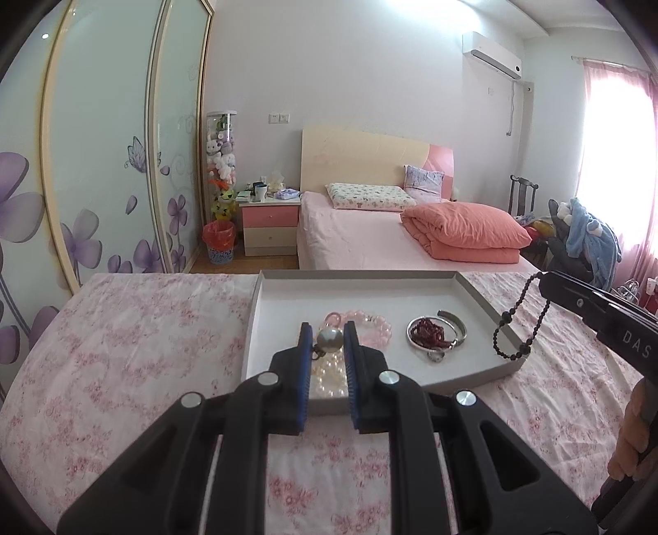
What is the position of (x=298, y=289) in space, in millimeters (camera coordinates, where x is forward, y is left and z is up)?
(357, 42, -30)

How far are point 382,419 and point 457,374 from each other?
23.2cm

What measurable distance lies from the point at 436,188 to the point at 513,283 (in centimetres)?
190.5

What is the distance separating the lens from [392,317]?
327 mm

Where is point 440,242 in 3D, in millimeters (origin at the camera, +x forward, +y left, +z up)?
(1180, -564, 133)

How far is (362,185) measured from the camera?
2.003 m

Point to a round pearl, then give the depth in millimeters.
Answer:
[329,340], 122 millimeters

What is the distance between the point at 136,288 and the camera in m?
0.330

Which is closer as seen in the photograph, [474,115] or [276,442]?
[276,442]

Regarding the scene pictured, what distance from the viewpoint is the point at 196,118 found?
1574 mm

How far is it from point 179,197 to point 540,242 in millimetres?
2997

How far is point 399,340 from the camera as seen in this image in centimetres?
29.0

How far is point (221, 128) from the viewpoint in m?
1.594

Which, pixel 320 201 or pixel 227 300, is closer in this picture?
pixel 227 300

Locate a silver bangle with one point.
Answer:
[454,321]

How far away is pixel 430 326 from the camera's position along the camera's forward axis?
29.2cm

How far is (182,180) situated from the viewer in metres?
1.510

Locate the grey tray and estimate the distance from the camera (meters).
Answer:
[470,291], 0.354 meters

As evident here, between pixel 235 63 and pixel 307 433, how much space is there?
2.363m

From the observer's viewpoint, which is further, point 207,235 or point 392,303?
point 207,235

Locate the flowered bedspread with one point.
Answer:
(135,329)
